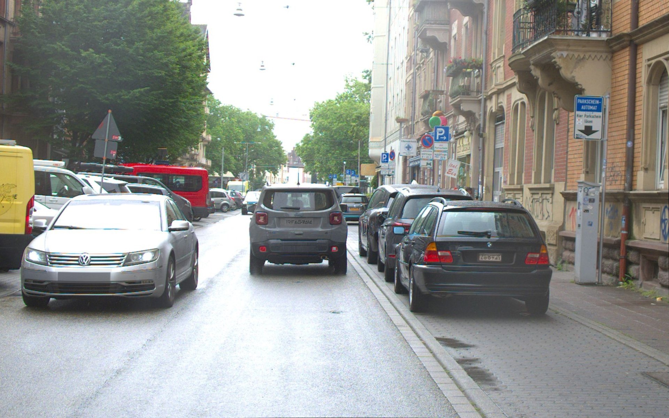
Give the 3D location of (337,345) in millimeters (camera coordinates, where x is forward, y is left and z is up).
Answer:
(11544, -54, -1355)

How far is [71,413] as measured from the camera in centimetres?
814

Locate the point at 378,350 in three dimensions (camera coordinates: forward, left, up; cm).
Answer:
(1139, -45, -139)

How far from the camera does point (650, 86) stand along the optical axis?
1962 cm

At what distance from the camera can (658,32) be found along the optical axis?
741 inches

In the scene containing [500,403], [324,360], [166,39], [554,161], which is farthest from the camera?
[166,39]

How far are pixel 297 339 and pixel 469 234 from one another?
3.29m

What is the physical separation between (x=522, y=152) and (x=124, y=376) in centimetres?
2312

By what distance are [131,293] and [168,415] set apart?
6.76 m

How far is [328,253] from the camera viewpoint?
21.0 m

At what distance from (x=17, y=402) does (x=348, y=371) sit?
2850 millimetres

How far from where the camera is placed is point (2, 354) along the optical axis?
10643 millimetres

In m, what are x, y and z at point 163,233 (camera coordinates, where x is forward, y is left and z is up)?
(15.66, 2.21, -0.37)

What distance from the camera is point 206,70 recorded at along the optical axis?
61967 mm

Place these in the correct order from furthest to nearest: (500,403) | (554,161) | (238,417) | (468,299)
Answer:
(554,161) → (468,299) → (500,403) → (238,417)

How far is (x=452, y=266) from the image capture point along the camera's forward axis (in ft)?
46.9

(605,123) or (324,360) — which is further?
(605,123)

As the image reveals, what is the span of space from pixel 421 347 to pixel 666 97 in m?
9.24

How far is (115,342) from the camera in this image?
11696mm

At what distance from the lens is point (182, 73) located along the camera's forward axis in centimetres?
5453

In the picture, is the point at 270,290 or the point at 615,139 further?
the point at 615,139

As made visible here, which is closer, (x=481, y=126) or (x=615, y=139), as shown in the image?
(x=615, y=139)

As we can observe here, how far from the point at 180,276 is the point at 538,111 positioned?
49.3ft
